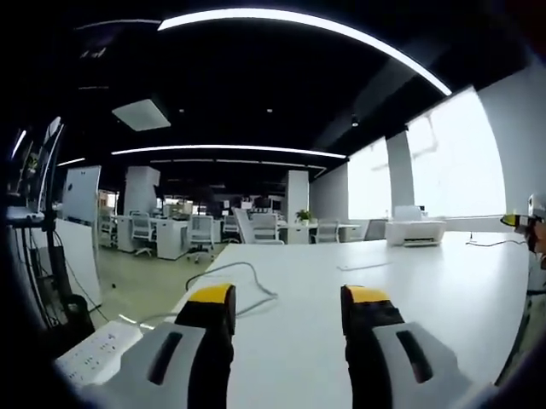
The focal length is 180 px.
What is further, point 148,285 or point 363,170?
point 363,170

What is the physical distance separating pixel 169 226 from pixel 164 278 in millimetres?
1209

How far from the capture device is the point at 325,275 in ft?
1.678

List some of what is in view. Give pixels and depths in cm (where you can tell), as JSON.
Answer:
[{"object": "white power strip", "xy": [90, 360]}, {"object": "table", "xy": [426, 281], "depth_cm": 35.0}]

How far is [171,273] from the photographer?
85.05 inches

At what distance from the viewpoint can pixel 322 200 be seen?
6295 millimetres

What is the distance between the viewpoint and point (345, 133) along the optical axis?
11.621 ft

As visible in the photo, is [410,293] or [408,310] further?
[410,293]

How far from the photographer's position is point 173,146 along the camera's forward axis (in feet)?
12.054

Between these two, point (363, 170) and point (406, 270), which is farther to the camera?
point (363, 170)

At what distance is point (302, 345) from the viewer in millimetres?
191

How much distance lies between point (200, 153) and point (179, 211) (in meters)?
1.812

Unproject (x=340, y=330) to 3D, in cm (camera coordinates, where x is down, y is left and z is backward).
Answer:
(20.1, -8.9, -22.4)

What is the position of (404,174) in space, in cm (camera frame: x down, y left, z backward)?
(-55.6, -222.9, -276.7)

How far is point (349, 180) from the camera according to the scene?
480.3 cm

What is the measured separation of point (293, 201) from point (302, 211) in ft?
6.736

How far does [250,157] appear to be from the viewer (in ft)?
16.877

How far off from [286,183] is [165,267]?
15.386ft
